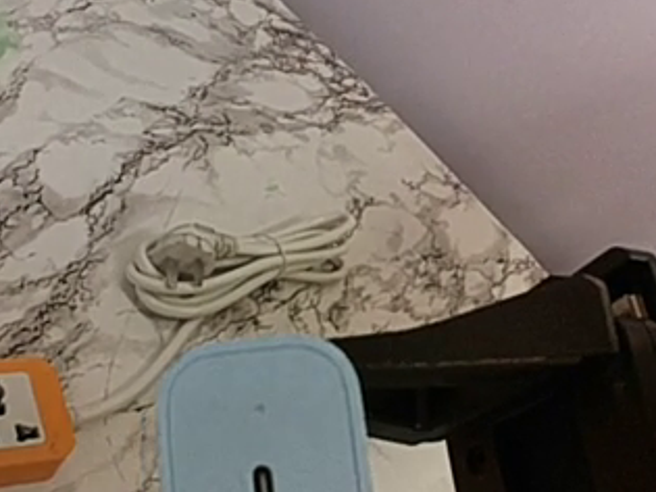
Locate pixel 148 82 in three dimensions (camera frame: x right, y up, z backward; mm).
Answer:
(-137, 124, -518)

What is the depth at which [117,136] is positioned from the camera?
18.09 inches

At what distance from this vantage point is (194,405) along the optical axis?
9.1 cm

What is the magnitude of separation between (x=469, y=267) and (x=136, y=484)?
0.386 m

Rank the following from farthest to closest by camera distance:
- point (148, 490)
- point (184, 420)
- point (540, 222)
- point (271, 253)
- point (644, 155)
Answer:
point (540, 222) > point (644, 155) > point (271, 253) > point (148, 490) > point (184, 420)

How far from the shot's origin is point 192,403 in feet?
0.300

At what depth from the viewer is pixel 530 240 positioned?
75.3 cm

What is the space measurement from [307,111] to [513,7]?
0.246 metres

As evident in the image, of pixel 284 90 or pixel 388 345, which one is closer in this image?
pixel 388 345

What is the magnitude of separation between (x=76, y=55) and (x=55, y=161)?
0.381ft

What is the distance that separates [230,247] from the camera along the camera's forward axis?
41.4cm

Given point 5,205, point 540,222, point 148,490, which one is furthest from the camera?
point 540,222

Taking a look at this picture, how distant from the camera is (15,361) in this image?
286mm

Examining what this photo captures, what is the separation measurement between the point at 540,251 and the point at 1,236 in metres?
0.572

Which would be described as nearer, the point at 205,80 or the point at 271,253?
the point at 271,253

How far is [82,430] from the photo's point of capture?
0.319 m

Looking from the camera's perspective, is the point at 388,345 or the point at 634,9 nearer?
the point at 388,345

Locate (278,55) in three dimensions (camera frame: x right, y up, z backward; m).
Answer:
(-0.048, 0.183, -0.658)

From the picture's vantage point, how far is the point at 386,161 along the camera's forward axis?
654mm

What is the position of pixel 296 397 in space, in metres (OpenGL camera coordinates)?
(-0.004, -0.020, -0.091)

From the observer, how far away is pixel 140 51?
0.534 meters

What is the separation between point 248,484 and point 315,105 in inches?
22.74

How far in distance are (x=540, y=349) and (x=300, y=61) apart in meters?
0.585
